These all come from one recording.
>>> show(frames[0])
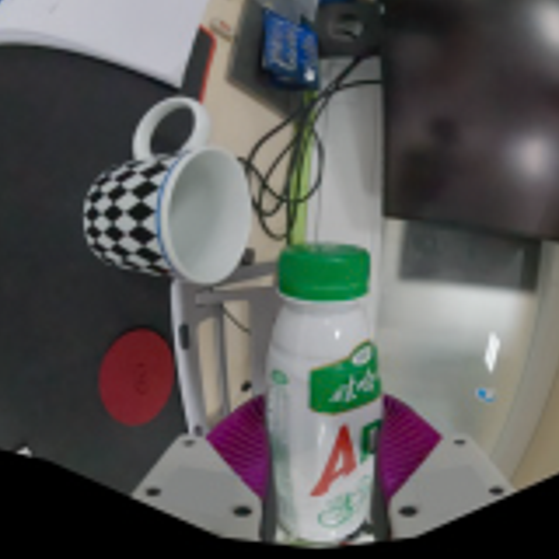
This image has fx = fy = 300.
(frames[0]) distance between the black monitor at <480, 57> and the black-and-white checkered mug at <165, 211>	37.2 centimeters
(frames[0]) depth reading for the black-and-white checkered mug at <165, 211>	13.1 centimeters
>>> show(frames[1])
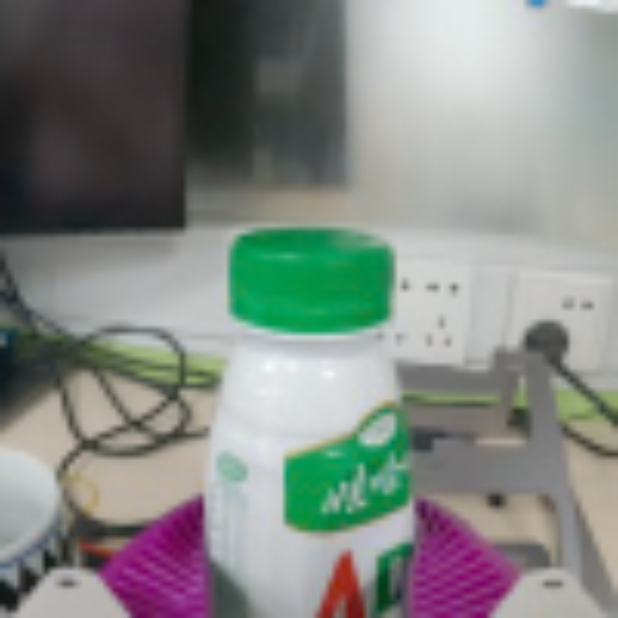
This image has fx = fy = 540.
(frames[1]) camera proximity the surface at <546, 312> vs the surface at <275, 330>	the surface at <275, 330>
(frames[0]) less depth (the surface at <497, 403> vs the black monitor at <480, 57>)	the black monitor at <480, 57>
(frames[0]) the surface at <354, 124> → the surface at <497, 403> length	51.4 centimeters
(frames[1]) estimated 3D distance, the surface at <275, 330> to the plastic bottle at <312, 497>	3.3 centimeters
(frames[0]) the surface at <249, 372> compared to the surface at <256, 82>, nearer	the surface at <256, 82>
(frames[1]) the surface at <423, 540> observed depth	12.0 centimeters
